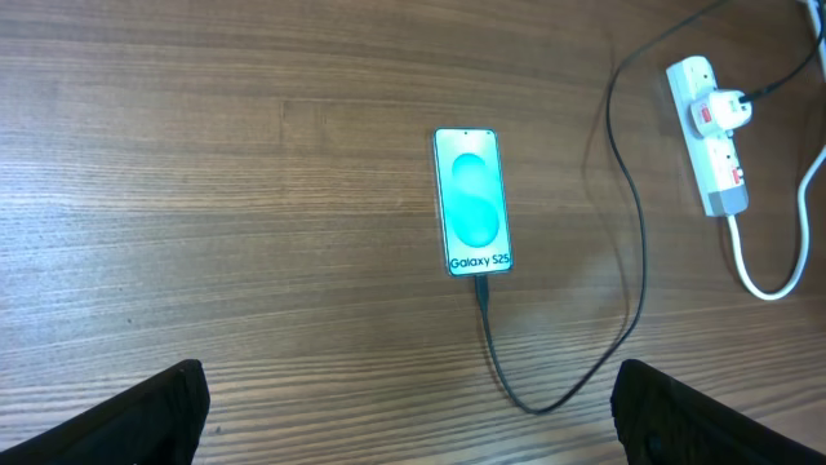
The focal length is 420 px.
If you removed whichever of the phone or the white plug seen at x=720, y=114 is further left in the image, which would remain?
The white plug.
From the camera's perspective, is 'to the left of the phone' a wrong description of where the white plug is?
Yes.
